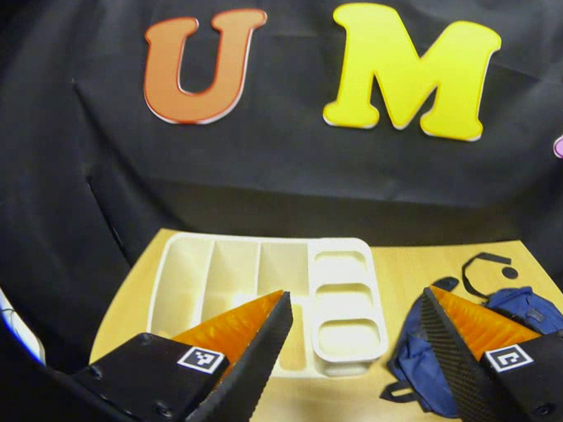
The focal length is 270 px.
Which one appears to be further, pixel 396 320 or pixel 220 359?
pixel 396 320

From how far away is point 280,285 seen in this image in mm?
523

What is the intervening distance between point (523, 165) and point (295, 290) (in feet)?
2.07

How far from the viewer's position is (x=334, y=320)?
34.3 centimetres

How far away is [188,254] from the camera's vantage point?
0.51m

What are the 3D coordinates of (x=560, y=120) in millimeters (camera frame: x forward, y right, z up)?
(301, 611, 226)

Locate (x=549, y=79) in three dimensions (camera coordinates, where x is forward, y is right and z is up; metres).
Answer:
(0.271, 0.562, 0.328)

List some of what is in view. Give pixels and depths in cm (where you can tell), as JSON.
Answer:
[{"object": "blue schoolbag", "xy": [425, 369]}, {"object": "white bookshelf", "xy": [284, 266], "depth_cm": 48.9}]

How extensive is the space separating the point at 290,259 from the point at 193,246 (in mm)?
191

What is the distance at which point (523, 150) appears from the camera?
0.40 meters

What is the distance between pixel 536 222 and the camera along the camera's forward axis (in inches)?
17.83

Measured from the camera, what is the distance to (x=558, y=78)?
0.25m

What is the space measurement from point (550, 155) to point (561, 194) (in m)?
0.14

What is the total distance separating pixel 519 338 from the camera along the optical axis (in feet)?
0.19

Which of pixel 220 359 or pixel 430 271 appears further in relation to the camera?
pixel 430 271

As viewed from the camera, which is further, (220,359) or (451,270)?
(451,270)

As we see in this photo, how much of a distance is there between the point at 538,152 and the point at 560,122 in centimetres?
11.0

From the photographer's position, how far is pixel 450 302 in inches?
4.12
